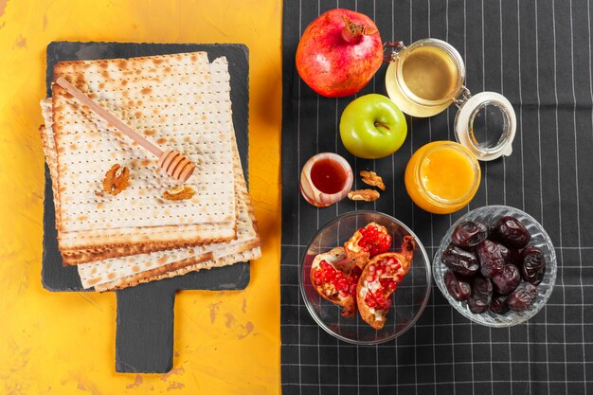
Please, the length of the pomegranate piece at (383,282) (mm)?
=> 90 mm.
Please estimate the real-world length of the wooden honey dipper, taking its longest visible dimension. Report lengths in mm.
=> 161 mm.
Find the true width of the glass jar of honey at (444,87). Report lengths in mm.
=> 68 mm.
Before I go further, how long is the glass jar of honey at (444,87) (mm)?
=> 157 mm.
